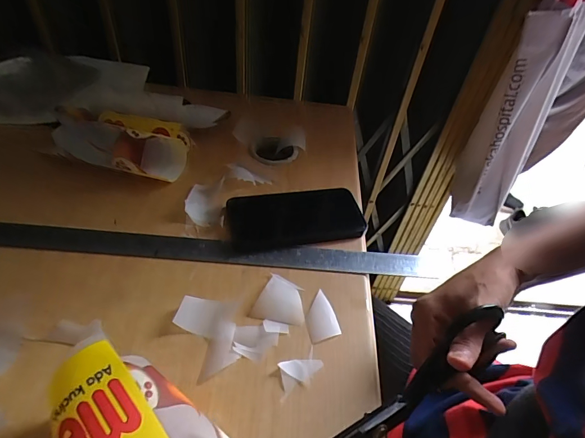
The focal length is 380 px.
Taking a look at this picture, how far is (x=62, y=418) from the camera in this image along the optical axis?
24.3 cm

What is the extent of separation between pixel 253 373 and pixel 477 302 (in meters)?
0.189

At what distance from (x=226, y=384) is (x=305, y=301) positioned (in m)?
0.105

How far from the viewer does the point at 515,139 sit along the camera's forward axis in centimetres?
64.1

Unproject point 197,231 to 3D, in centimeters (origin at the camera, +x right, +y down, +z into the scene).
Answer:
(-10.4, 1.3, 41.4)

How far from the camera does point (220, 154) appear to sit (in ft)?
1.649

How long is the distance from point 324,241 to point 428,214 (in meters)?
0.626

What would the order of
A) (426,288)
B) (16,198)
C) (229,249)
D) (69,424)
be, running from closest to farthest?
(69,424) < (229,249) < (16,198) < (426,288)

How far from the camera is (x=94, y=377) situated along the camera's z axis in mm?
255

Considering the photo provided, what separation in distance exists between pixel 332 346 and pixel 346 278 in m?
0.078

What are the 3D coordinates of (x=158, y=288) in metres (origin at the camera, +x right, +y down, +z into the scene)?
(-0.129, 0.067, 0.365)

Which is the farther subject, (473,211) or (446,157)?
(446,157)

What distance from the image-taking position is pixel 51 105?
0.533 meters

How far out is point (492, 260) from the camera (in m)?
0.326

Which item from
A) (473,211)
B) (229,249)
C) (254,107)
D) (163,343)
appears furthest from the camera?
(473,211)

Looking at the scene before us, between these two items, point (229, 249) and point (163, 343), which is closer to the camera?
point (163, 343)

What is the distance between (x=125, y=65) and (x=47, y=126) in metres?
0.179

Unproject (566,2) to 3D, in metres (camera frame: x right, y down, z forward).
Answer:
(0.398, -0.315, 0.548)

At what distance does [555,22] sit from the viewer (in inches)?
20.89

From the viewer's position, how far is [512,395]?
1.228 ft

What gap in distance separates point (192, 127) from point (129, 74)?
184 millimetres

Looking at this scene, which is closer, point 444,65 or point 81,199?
point 81,199

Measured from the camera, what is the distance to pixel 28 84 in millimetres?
559
